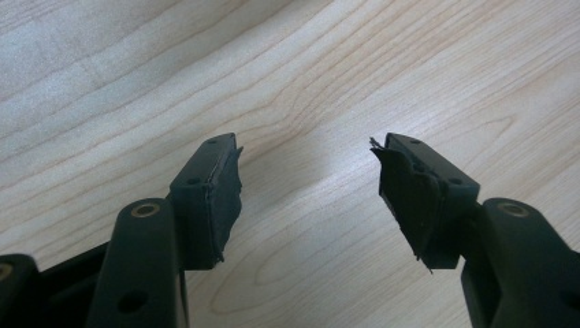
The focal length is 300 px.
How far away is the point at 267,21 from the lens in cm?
12.5

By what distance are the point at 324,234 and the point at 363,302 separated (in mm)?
40

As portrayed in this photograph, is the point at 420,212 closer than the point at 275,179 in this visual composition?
Yes

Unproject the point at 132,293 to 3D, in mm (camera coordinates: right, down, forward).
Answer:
(-28, 23, 52)

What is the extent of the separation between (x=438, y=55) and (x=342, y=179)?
0.077 metres

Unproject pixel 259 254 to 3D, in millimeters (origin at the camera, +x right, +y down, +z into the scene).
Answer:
(-14, 40, 130)

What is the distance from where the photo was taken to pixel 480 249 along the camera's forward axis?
2.79 inches

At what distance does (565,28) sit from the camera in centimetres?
15.7

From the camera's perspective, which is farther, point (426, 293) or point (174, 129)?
point (426, 293)

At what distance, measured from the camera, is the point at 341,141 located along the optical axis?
0.135 m

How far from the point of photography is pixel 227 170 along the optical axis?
0.303 feet

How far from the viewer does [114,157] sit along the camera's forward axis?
11.5 cm

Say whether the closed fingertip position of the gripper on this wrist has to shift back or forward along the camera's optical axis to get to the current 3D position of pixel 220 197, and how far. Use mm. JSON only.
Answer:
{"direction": "back", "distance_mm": 24}

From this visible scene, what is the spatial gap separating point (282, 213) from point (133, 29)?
0.313 ft

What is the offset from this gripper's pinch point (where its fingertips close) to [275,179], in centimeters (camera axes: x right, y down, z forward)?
(-1.1, 1.1, 2.2)

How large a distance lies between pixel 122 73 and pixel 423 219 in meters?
0.118

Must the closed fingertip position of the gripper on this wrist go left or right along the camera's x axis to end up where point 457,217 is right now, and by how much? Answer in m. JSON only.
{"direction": "right", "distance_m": 0.039}

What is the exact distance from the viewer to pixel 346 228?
138 mm

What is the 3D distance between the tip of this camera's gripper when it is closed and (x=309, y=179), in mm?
28

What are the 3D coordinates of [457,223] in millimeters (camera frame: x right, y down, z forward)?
(44, 15, 77)

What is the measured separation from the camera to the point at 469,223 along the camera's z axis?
0.076m

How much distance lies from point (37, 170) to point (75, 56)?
45mm

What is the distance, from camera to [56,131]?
11.1 cm

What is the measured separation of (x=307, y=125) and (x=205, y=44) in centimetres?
5.3

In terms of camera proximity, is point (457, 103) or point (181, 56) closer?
point (181, 56)

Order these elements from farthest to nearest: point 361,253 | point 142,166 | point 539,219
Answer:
point 361,253 → point 142,166 → point 539,219

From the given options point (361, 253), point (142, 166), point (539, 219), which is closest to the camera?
point (539, 219)
